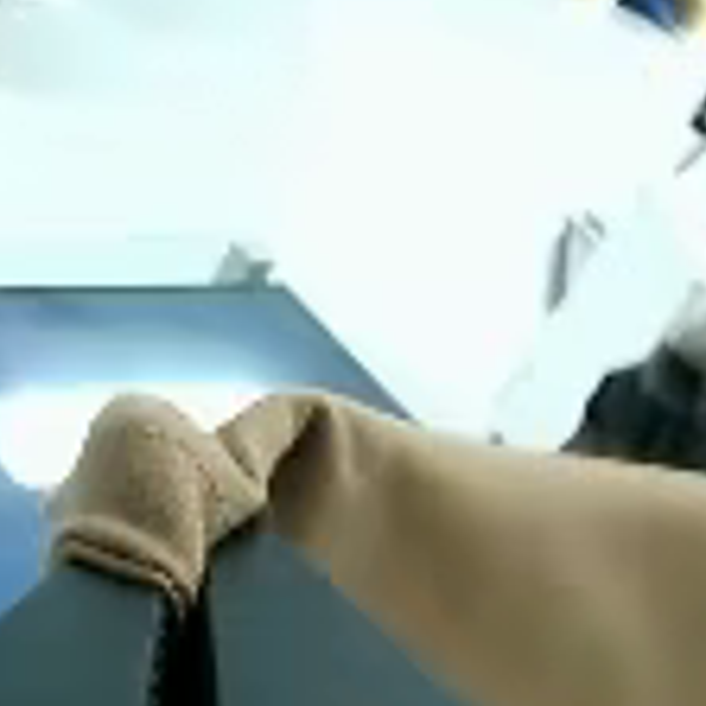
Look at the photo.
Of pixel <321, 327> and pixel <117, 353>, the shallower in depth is pixel <117, 353>.
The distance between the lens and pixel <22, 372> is 4.0 ft.
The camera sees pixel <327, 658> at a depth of 0.4 ft.
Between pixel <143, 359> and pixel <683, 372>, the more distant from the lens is pixel <683, 372>.
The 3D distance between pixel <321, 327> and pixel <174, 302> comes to 0.6 ft.
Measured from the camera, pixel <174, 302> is 4.7 ft away.
